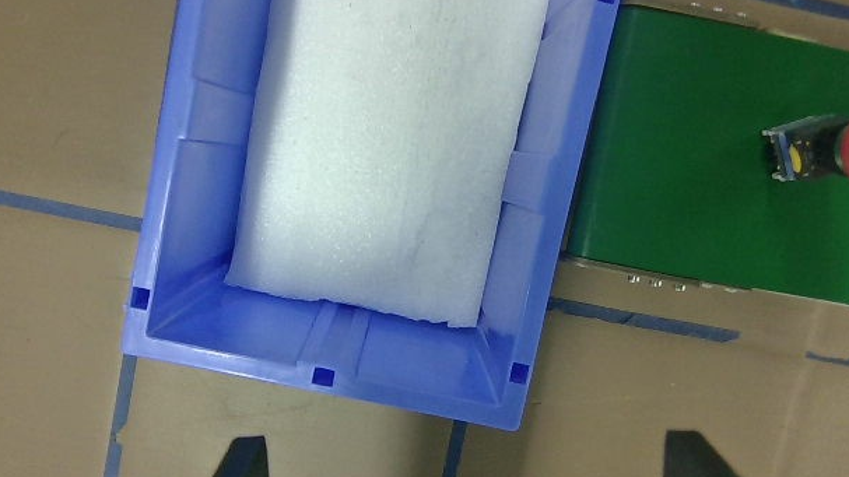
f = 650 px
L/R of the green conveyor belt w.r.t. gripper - right
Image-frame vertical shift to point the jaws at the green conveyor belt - up
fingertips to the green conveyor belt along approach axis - 9.1 inches
